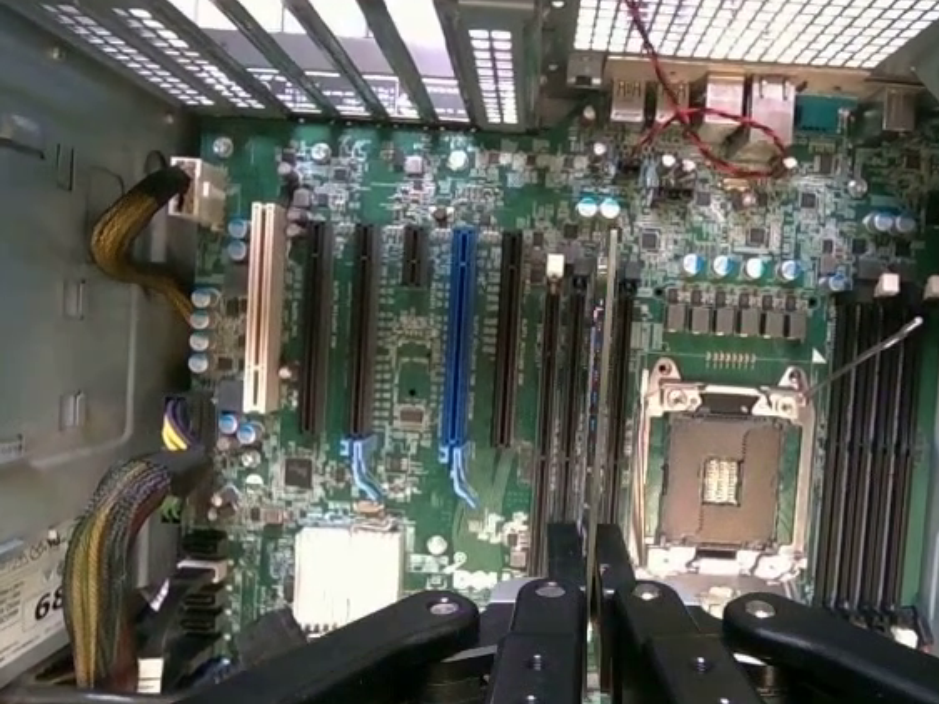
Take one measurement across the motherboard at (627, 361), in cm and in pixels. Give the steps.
Physical span ≈ 32.0 cm
Edge pixels: (194, 380), (936, 348)
Span in pixels = √((936 − 194)² + (380 − 348)²) = 743 px
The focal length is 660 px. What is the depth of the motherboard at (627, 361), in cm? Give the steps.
Depth = focal length × physical span ÷ span in pixels = 660 × 32.0 ÷ 743 = 28.4 cm
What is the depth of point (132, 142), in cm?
24.5
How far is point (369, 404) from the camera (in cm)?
27.9
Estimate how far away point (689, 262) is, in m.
0.271
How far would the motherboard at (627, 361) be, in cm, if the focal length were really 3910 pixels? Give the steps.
Depth = focal length × physical span ÷ span in pixels = 3910 × 32.0 ÷ 743 = 168.4 cm
